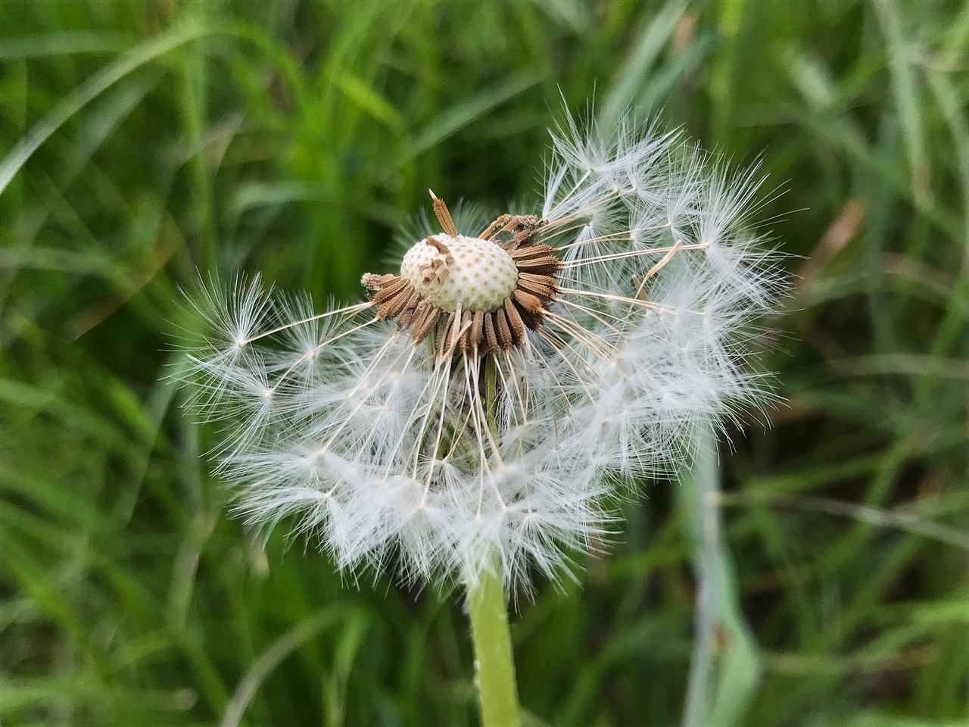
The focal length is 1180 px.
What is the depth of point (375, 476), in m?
0.10
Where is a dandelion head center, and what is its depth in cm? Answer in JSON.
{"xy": [471, 286], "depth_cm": 8.6}
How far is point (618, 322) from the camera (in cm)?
10.0
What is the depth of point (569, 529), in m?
0.09
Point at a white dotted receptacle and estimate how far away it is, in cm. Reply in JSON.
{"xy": [461, 273], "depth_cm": 8.7}
